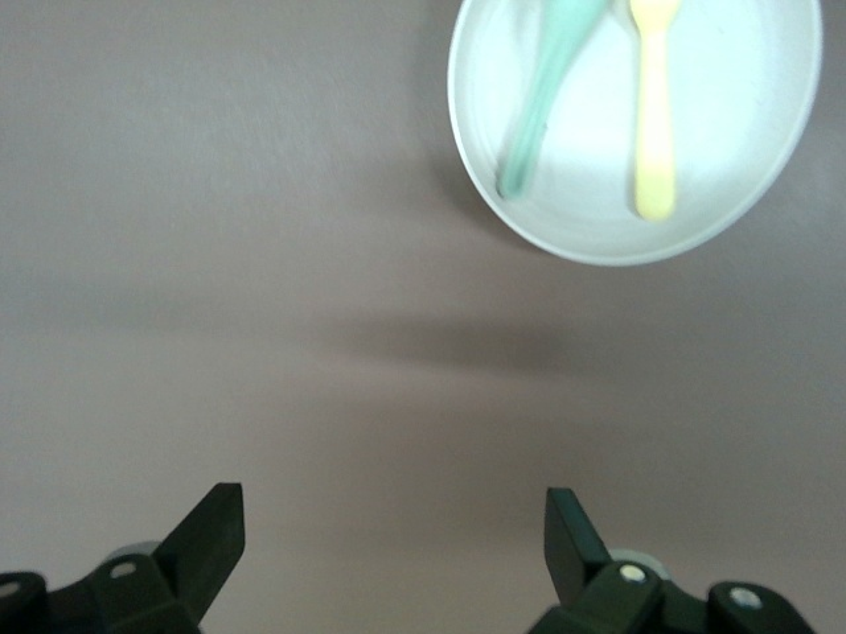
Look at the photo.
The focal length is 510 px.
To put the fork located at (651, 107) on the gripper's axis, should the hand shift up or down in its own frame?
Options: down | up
up
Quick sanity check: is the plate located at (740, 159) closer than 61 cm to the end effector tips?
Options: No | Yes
Yes
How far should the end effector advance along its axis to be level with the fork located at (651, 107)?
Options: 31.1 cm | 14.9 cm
14.9 cm
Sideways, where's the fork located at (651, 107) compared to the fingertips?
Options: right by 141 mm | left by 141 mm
right by 141 mm
